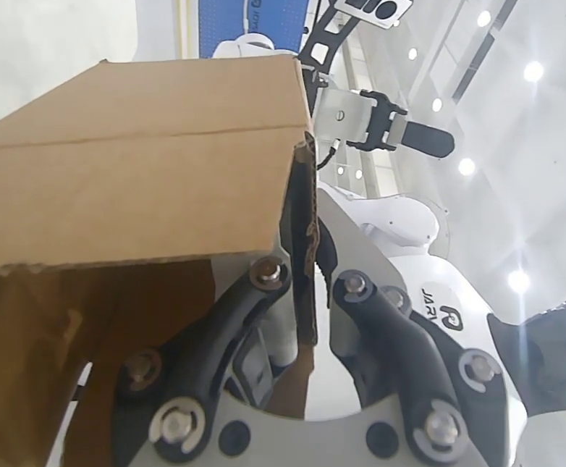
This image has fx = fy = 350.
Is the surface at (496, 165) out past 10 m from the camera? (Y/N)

N

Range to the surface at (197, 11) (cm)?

285.8

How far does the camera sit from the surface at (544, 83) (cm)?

405.5

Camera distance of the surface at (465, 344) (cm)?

41.8

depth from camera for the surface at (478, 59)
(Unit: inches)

193.2

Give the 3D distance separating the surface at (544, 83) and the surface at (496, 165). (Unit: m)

1.241

